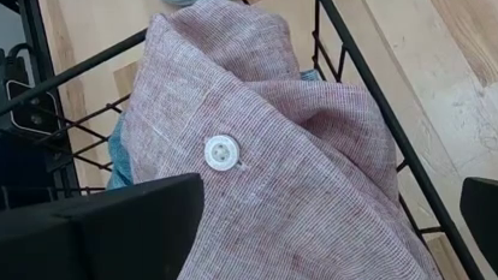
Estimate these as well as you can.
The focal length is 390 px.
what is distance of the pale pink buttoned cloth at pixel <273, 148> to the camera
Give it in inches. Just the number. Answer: 5.5
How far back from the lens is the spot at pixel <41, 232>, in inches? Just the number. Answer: 2.3
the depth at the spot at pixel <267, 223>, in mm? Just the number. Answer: 146
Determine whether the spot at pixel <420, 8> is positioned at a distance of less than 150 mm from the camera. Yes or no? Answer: No.
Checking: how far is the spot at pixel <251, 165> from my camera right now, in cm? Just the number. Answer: 14.2
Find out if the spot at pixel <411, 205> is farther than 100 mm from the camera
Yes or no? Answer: Yes.
